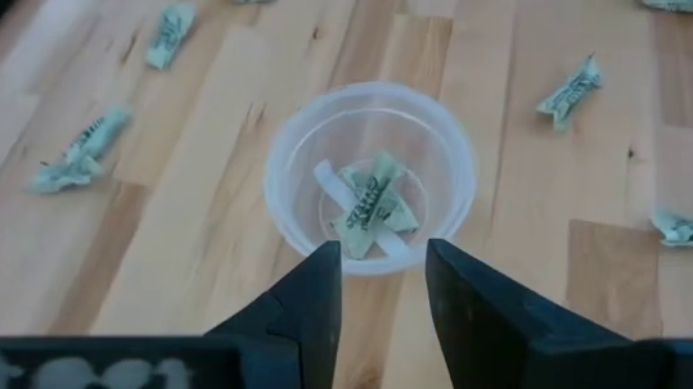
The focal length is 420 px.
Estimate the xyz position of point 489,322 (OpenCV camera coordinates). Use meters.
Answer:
(0.024, 0.022, 0.070)

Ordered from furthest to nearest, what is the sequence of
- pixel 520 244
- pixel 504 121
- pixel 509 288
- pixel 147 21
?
pixel 147 21 > pixel 504 121 > pixel 520 244 > pixel 509 288

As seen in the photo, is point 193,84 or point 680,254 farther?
point 193,84

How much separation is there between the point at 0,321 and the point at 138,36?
23.3 cm

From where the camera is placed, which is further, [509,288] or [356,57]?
[356,57]

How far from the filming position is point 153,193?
28.3cm

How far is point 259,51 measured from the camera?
0.323 m

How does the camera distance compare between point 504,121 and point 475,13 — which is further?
point 475,13

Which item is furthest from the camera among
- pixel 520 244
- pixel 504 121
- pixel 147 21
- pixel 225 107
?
pixel 147 21

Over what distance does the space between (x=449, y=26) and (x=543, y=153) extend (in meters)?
0.122

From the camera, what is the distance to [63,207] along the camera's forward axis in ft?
0.946

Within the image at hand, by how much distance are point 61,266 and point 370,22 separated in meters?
0.278

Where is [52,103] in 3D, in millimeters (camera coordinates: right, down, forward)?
(-235, -73, 329)

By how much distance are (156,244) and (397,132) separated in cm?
16.9

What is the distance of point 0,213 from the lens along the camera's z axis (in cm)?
29.3

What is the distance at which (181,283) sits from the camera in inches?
10.05

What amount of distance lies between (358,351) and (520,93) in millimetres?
197

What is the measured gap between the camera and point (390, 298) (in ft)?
0.774

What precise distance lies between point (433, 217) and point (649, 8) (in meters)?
0.228

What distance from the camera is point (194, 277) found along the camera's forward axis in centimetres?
25.5

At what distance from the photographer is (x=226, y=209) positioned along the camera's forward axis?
27.1 cm

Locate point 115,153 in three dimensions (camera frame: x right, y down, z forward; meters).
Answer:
(-0.168, -0.030, 0.301)

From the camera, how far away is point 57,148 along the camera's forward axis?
0.310 metres
